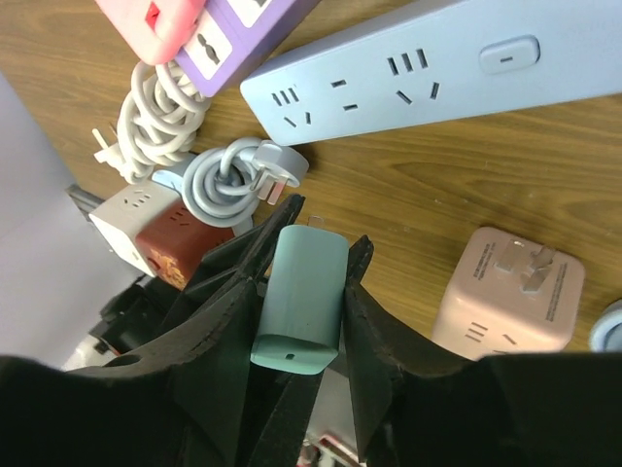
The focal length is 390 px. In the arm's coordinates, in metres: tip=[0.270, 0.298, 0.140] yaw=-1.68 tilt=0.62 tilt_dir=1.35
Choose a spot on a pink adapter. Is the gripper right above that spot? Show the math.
Pink adapter: at (512, 294)
Going straight down, the gripper lands at: (299, 285)
Offset right in the picture ≈ 0.072 m
Offset up in the picture ≈ -0.031 m
Picture right, in the arm's axes = (cos(yaw), sin(yaw)) = (cos(-1.68), sin(-1.68)) = (-0.109, -0.994)
Picture up, in the arm's axes = (-sin(yaw), cos(yaw)) = (0.994, -0.109)
Move = offset right · picture right + offset up · picture up = 0.072 · (-0.109, -0.994) + (-0.031) · (0.994, -0.109) = (-0.039, -0.068) m
New position = tip + move = (0.270, 0.298) + (-0.039, -0.068) = (0.231, 0.230) m
Length of the move = √((-0.039)² + (-0.068)²) = 0.078 m
Lined up (within 0.02 m)? 0.078 ≥ 0.02, so no
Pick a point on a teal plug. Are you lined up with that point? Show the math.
Teal plug: at (296, 341)
Going straight down, the gripper lands at: (299, 285)
Offset right in the picture ≈ 0.013 m
Offset up in the picture ≈ -0.001 m
Picture right, in the arm's axes = (cos(yaw), sin(yaw)) = (cos(-1.68), sin(-1.68)) = (-0.109, -0.994)
Picture up, in the arm's axes = (-sin(yaw), cos(yaw)) = (0.994, -0.109)
Move = offset right · picture right + offset up · picture up = 0.013 · (-0.109, -0.994) + (-0.001) · (0.994, -0.109) = (-0.002, -0.013) m
New position = tip + move = (0.270, 0.298) + (-0.002, -0.013) = (0.268, 0.285) m
Length of the move = √((-0.002)² + (-0.013)²) = 0.013 m
Lined up (within 0.02 m)? 0.013 < 0.02, so yes
